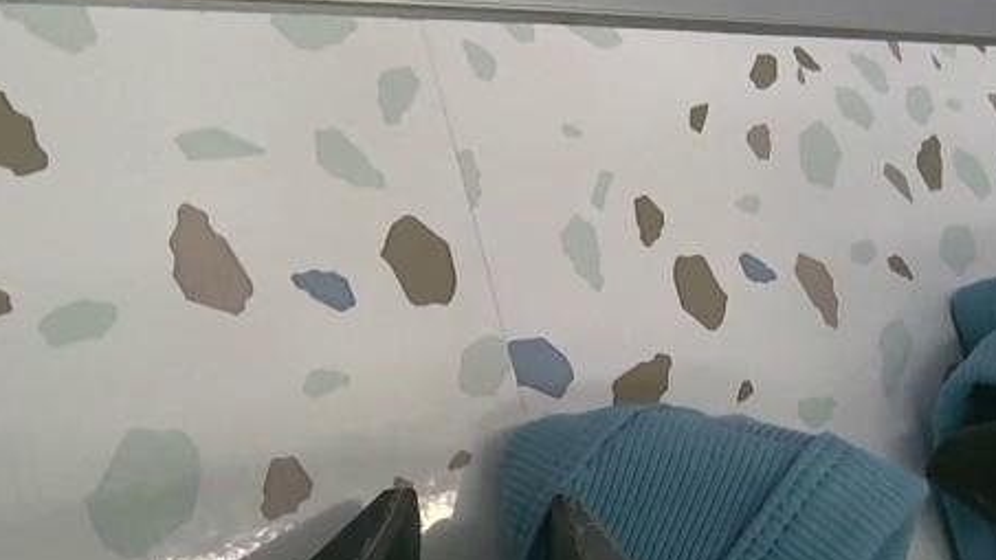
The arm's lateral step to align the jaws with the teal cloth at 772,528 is 0.054 metres right.
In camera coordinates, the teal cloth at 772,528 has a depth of 0.161 metres.
